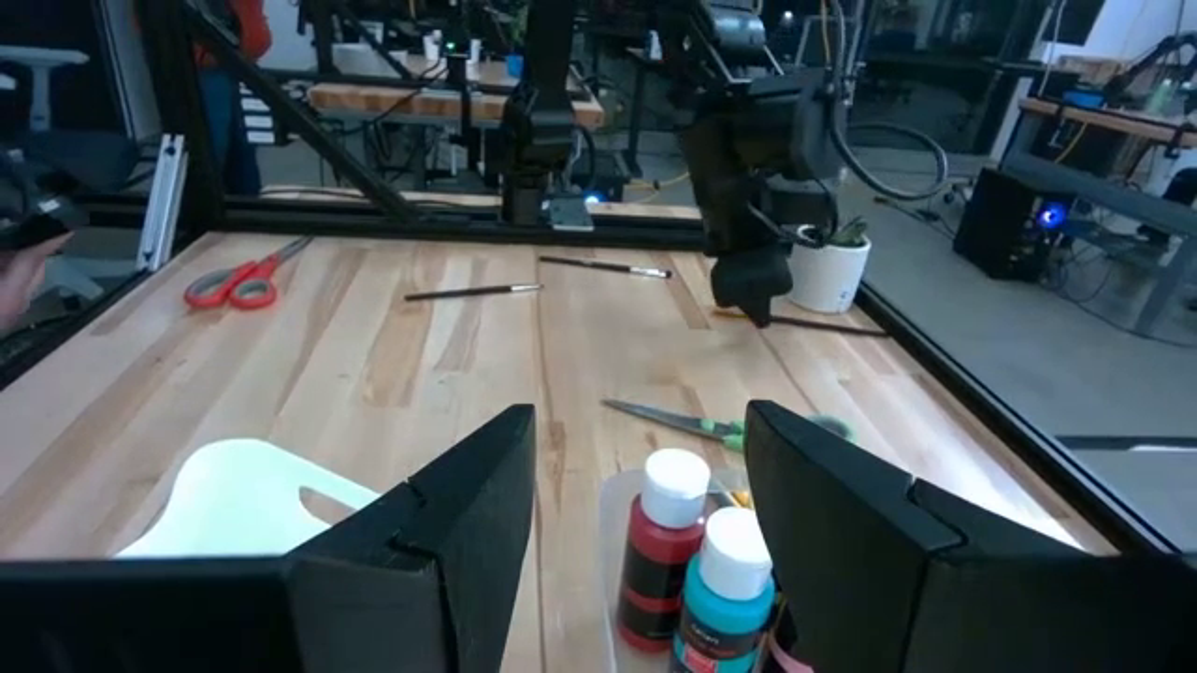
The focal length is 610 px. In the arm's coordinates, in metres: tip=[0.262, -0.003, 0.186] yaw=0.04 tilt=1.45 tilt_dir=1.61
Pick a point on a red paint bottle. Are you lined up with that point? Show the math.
Red paint bottle: pixel (670, 501)
Where the gripper would land if it went straight down: below the picture
Error right in the picture ≈ 0.023 m
Error up in the picture ≈ 0.095 m
Picture right, in the arm's axes = (cos(yaw), sin(yaw)) = (cos(0.04), sin(0.04)) = (0.999, 0.040)
Picture up, in the arm's axes = (-sin(yaw), cos(yaw)) = (-0.040, 0.999)
Move = error right × picture right + error up × picture up = 0.023 × (0.999, 0.040) + 0.095 × (-0.040, 0.999) = (0.019, 0.096) m
Goal = tip + move = (0.262, -0.003) + (0.019, 0.096) = (0.281, 0.093) m
Length of the move = √(0.019² + 0.096²) = 0.098 m
Lined up (within 0.02 m)? 0.098 ≥ 0.02, so no
